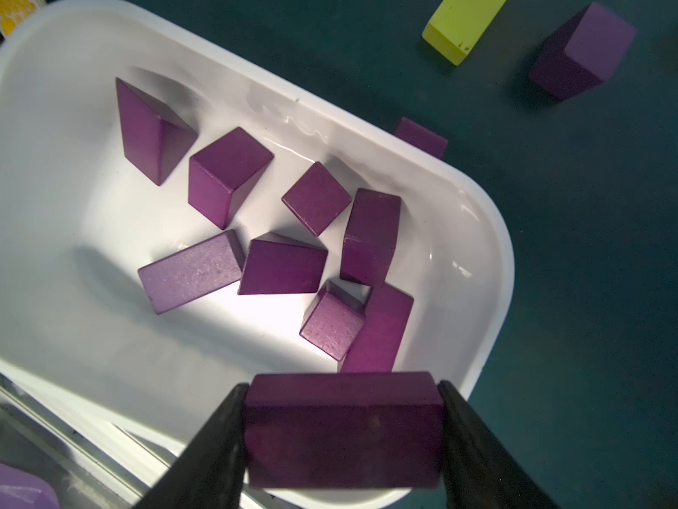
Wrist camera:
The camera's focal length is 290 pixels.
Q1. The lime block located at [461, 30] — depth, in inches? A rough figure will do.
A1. 7 in.

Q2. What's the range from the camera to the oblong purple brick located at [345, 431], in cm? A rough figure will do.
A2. Its depth is about 8 cm.

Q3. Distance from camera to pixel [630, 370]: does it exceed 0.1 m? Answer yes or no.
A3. Yes.

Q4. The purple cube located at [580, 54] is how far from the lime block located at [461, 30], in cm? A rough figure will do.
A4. Approximately 7 cm.

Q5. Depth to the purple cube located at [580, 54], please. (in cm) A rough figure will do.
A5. 16 cm, roughly.

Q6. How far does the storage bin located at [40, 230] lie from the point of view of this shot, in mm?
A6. Close to 163 mm.

